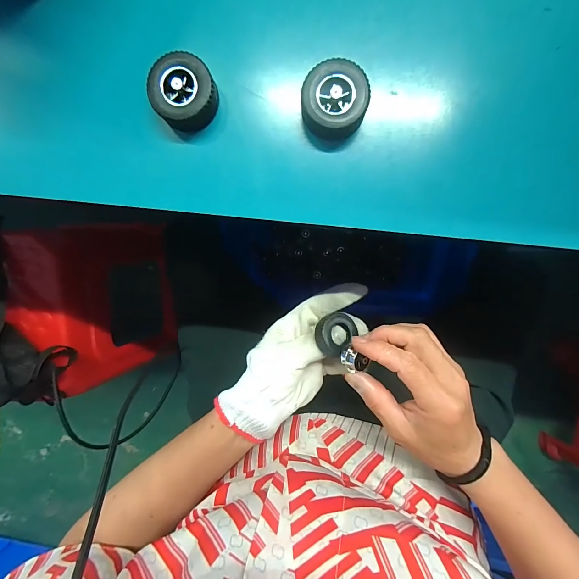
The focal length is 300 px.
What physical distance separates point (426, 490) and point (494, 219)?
0.665m

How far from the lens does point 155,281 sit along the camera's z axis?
27.87 inches

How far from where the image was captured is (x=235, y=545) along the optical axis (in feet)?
0.566

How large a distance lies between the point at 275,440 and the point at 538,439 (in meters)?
1.103

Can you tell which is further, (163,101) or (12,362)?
(12,362)

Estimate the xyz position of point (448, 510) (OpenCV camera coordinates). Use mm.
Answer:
(146, 202, 273)

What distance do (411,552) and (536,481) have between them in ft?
3.789

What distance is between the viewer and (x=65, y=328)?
0.484m

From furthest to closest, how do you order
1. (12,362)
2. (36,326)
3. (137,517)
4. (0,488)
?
1. (0,488)
2. (36,326)
3. (12,362)
4. (137,517)

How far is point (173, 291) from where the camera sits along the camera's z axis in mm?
751

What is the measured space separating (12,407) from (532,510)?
1422mm

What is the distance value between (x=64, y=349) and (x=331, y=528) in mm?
464

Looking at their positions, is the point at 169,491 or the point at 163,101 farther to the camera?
the point at 169,491

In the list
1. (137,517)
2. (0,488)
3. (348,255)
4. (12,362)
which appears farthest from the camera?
(0,488)

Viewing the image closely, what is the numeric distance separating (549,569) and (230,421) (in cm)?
26.7

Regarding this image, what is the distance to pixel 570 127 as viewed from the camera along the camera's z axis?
53.1 centimetres

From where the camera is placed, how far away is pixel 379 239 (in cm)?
85.9

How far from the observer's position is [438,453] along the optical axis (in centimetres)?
21.5

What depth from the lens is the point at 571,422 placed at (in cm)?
84.5

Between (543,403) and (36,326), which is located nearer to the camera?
(36,326)

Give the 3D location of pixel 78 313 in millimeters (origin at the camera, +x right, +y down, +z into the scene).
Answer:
(-352, 40, 497)

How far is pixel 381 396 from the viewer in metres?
0.231

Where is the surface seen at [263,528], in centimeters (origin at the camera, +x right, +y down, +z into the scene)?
(-1.6, 14.7, 18.3)
